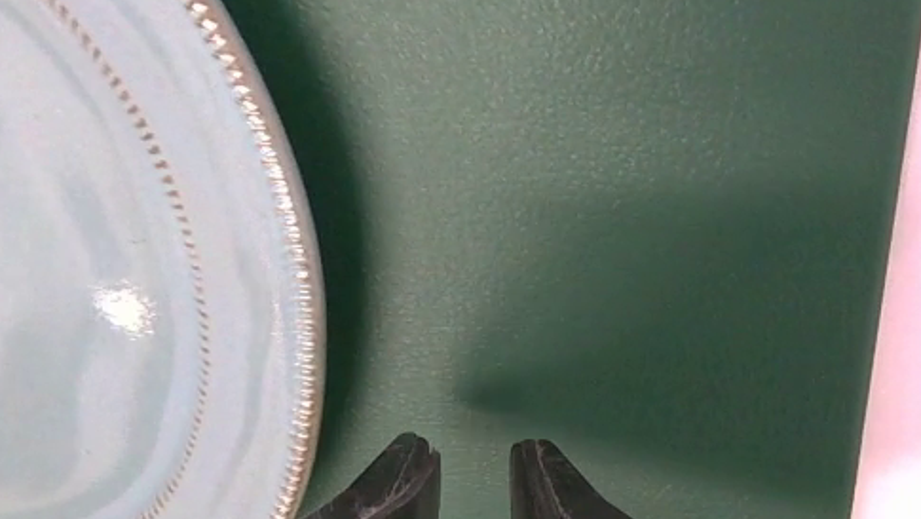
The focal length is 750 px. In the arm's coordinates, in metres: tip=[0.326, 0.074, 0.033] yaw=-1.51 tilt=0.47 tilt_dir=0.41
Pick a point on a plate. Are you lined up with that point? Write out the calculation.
Plate: pixel (103, 329)
Where the gripper would land: (487, 411)
Error right in the picture ≈ -0.087 m
Error up in the picture ≈ 0.014 m
Picture right, in the arm's axes = (cos(yaw), sin(yaw)) = (cos(-1.51), sin(-1.51)) = (0.061, -0.998)
Picture up, in the arm's axes = (-sin(yaw), cos(yaw)) = (0.998, 0.061)
Move = error right × picture right + error up × picture up = -0.087 × (0.061, -0.998) + 0.014 × (0.998, 0.061) = (0.009, 0.088) m
New position = tip + move = (0.326, 0.074) + (0.009, 0.088) = (0.335, 0.162) m
Length of the move = √(0.009² + 0.088²) = 0.088 m
Lined up (within 0.02 m)? 0.088 ≥ 0.02, so no
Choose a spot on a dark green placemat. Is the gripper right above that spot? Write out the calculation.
Dark green placemat: pixel (597, 135)
Where the gripper would land: (487, 411)
Error right in the picture ≈ 0.020 m
Error up in the picture ≈ 0.059 m
Picture right, in the arm's axes = (cos(yaw), sin(yaw)) = (cos(-1.51), sin(-1.51)) = (0.061, -0.998)
Picture up, in the arm's axes = (-sin(yaw), cos(yaw)) = (0.998, 0.061)
Move = error right × picture right + error up × picture up = 0.020 × (0.061, -0.998) + 0.059 × (0.998, 0.061) = (0.060, -0.016) m
New position = tip + move = (0.326, 0.074) + (0.060, -0.016) = (0.386, 0.058) m
Length of the move = √(0.060² + (-0.016)²) = 0.062 m
Lined up (within 0.02 m)? 0.062 ≥ 0.02, so no
